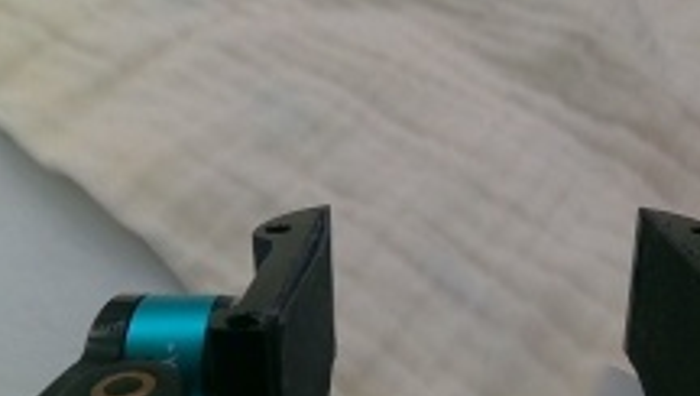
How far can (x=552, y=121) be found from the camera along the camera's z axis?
17.3 centimetres

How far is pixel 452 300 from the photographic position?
142mm

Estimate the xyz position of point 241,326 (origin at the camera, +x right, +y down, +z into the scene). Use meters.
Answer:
(-0.011, 0.014, 0.075)

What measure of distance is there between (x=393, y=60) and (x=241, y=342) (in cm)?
12.2

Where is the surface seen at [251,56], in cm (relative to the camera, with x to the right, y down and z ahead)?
(-2.4, -3.5, 17.9)

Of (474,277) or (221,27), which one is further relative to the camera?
(221,27)

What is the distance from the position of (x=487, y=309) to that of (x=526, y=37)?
3.34 inches

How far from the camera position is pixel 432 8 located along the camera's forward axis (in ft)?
0.64

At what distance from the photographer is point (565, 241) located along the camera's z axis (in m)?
0.15

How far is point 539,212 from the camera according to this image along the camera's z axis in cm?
15.7

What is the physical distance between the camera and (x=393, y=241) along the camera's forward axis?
0.15 m

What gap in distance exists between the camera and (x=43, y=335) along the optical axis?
134mm

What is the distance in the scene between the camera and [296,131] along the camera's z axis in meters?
0.17

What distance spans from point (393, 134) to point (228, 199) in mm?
42

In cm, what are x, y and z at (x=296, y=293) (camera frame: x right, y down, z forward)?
(-0.6, 1.1, 8.0)

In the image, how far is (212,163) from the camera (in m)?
0.16

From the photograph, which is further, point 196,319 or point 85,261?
point 85,261

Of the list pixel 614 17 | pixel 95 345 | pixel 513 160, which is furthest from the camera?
pixel 614 17

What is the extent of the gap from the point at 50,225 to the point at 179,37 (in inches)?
2.34

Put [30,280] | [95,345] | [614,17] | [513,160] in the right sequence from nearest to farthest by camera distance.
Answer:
[95,345], [30,280], [513,160], [614,17]

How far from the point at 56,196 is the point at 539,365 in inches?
4.13

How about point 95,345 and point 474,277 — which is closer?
point 95,345

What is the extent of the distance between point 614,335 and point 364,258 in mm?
54
